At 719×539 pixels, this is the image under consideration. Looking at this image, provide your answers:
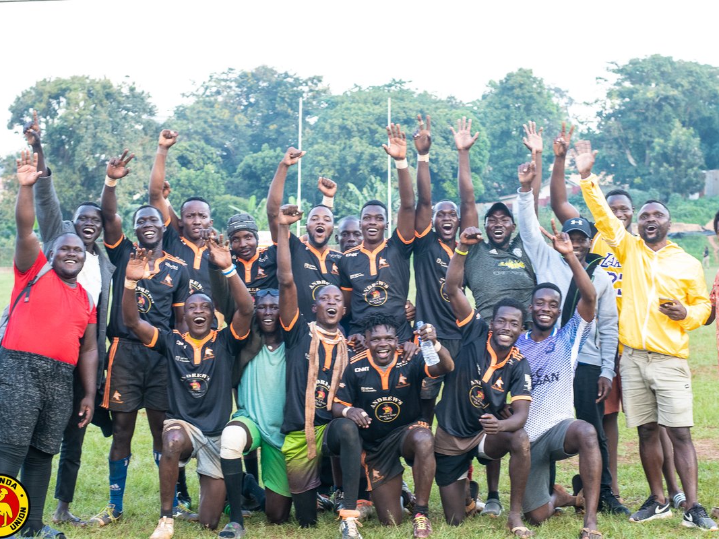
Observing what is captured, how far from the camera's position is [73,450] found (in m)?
6.71

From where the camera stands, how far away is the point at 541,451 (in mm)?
6412

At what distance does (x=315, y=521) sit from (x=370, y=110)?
51138mm

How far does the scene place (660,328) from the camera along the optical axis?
257 inches

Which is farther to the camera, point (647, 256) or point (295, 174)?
point (295, 174)

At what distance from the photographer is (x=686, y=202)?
56646 mm

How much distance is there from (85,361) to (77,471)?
3.45 feet

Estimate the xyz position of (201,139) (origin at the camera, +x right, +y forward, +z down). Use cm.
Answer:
(-1141, 6388, -935)

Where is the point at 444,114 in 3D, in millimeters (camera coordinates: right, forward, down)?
(5614, 58410, -10268)

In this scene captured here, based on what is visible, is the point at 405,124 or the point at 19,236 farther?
the point at 405,124

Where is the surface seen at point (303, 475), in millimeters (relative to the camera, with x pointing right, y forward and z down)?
(-411, 6509, 1514)

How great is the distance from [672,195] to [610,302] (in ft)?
175

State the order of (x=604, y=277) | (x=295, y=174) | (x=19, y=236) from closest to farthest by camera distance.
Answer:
(x=19, y=236) → (x=604, y=277) → (x=295, y=174)

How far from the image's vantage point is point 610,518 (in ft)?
21.2

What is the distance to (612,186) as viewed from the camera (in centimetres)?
6044

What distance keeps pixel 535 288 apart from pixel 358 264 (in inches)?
55.8

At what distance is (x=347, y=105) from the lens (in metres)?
57.1

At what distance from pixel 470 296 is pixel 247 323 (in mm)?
20492

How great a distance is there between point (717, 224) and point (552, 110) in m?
60.5

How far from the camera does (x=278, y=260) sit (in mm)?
6659

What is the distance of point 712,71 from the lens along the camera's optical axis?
6207 cm

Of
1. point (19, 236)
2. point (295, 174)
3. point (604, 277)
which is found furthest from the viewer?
point (295, 174)
